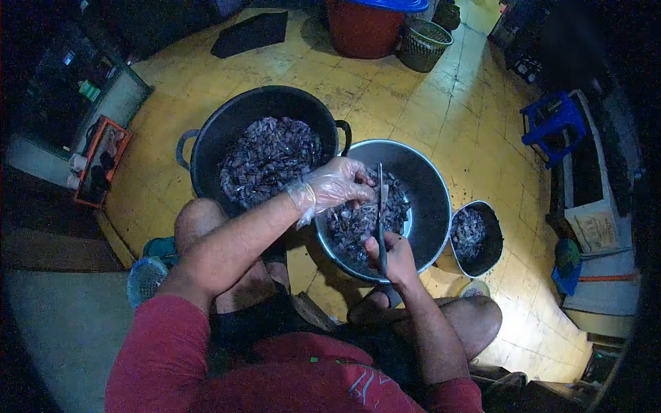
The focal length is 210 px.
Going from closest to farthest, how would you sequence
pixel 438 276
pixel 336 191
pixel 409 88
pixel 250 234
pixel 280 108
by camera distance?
pixel 250 234, pixel 336 191, pixel 280 108, pixel 438 276, pixel 409 88

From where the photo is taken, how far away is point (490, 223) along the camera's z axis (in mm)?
591

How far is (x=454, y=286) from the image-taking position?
2.365ft

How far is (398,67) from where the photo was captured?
0.913m

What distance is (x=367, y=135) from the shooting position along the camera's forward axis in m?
0.826

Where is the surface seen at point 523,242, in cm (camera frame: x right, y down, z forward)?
(106.6, 13.3, 75.3)

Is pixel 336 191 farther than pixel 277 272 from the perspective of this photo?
No

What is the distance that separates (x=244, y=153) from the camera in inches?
24.88

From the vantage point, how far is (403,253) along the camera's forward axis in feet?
1.161

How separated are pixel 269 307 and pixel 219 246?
0.212 meters

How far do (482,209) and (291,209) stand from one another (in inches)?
27.53

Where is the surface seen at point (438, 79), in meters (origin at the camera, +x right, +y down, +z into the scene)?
(0.647, -0.790, 0.889)

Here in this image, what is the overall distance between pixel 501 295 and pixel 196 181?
132.2 cm

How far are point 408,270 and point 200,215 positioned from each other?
37.4cm

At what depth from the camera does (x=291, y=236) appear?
2.523ft

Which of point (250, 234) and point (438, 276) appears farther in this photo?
point (438, 276)

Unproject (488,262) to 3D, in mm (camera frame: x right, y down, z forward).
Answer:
(610, 168, 599)

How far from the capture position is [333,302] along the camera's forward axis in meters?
0.724

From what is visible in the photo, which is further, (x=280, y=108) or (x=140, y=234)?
(x=140, y=234)

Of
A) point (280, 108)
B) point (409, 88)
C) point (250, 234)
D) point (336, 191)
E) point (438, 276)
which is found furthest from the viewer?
point (409, 88)

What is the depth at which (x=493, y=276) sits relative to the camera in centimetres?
73.5

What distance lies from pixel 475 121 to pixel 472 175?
367 millimetres

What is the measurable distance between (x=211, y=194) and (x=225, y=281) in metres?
0.376
